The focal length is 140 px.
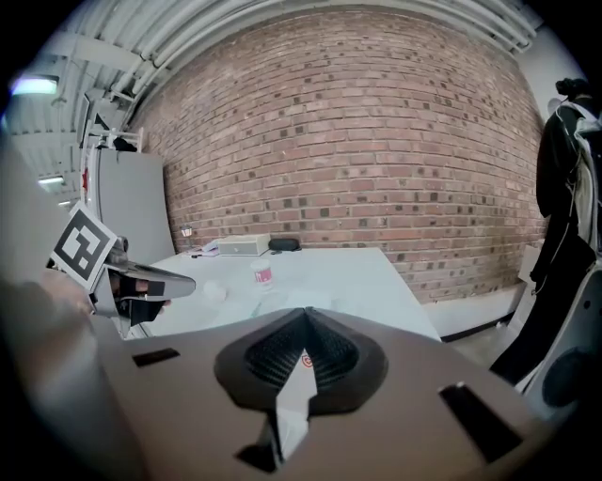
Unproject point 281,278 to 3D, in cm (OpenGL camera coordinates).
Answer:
(-7.2, -12.0, -42.3)

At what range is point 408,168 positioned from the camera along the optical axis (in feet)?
1.71

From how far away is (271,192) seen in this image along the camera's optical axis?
68.7 cm

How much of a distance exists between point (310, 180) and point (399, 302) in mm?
583

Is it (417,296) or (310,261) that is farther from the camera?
(417,296)

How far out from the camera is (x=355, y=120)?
20.36 inches

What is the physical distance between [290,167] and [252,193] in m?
0.24

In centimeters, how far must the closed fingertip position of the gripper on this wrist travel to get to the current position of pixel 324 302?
17.4

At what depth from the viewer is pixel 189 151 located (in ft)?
2.40

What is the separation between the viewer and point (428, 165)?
493 millimetres

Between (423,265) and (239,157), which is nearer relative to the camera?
(423,265)

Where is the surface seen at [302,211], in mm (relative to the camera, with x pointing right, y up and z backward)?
(-13, 134, -679)

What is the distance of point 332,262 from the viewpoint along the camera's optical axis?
0.51 meters

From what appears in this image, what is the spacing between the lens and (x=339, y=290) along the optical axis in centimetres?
33.6

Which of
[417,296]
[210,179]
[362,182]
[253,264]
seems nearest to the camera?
[253,264]

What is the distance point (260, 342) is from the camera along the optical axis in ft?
0.18

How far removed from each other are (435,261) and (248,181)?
107.5 centimetres

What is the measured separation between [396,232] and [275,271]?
0.57 metres

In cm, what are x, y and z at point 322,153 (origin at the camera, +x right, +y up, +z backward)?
(7.8, 39.3, -59.0)

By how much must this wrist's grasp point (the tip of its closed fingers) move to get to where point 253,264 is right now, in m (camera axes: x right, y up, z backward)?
(-0.127, -0.012, -0.248)

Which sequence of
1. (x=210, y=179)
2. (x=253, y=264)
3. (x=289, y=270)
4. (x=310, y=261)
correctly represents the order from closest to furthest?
1. (x=253, y=264)
2. (x=289, y=270)
3. (x=310, y=261)
4. (x=210, y=179)

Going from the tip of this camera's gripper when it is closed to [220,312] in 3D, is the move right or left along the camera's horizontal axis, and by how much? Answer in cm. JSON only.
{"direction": "left", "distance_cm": 18.7}

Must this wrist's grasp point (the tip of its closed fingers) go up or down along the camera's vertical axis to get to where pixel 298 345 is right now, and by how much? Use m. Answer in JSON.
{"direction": "down", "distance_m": 0.025}

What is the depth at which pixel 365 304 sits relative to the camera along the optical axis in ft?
0.90

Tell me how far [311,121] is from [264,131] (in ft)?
0.80

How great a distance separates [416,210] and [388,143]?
33.5cm

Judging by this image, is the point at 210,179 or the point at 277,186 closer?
the point at 277,186
